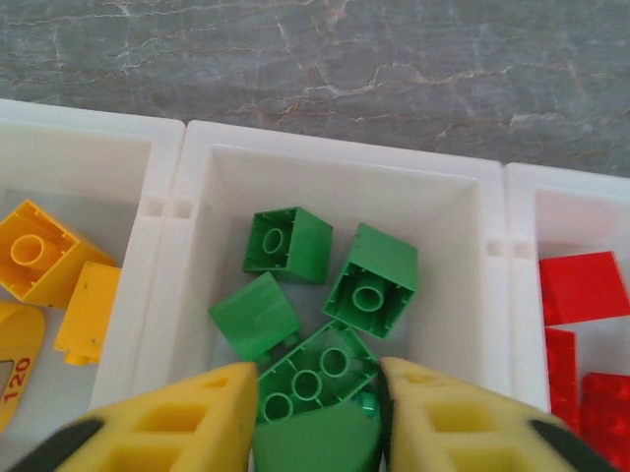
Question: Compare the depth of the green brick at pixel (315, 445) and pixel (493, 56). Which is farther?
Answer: pixel (493, 56)

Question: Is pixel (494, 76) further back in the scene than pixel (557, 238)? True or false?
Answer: true

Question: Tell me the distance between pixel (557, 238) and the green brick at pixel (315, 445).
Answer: 15.4 centimeters

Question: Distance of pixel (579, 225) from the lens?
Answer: 16.6 centimeters

